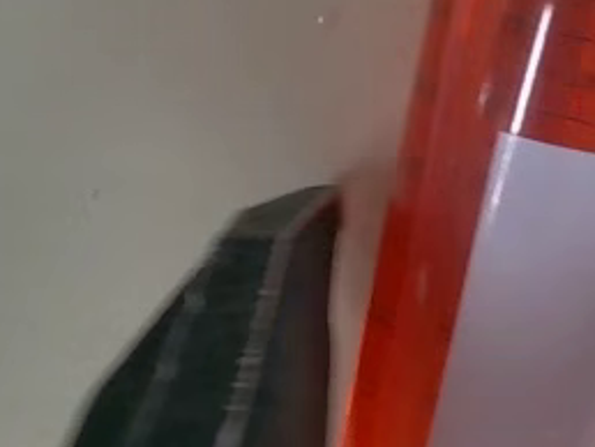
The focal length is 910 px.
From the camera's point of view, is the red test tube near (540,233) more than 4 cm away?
Yep.
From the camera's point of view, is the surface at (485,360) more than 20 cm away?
Nope.
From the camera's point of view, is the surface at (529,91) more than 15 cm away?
Nope.
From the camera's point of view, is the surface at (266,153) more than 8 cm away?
Yep.
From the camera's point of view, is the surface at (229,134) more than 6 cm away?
Yep.
